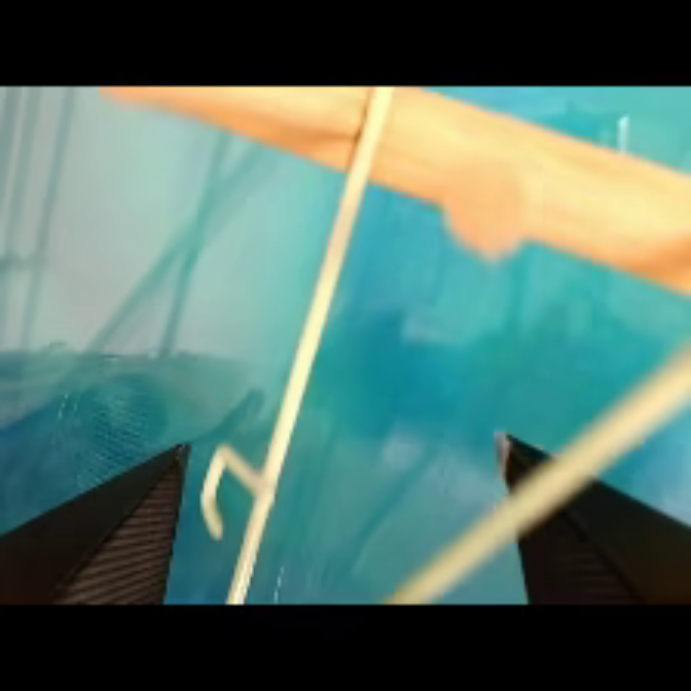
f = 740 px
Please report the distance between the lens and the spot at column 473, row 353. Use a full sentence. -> The z-distance from the camera to the spot at column 473, row 353 is 181 mm.
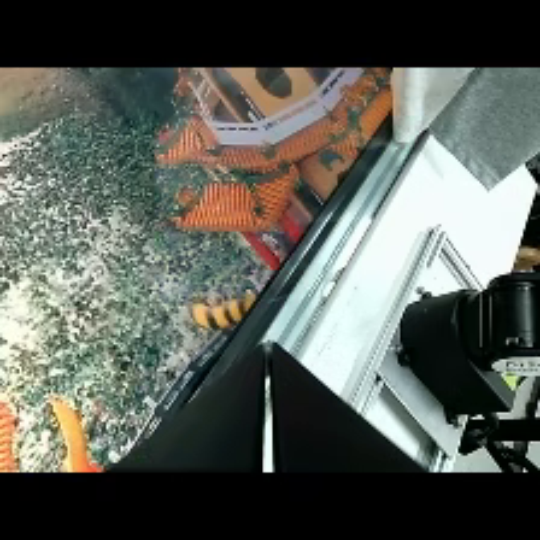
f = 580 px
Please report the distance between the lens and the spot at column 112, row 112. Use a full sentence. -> The z-distance from the camera to the spot at column 112, row 112 is 467 mm.
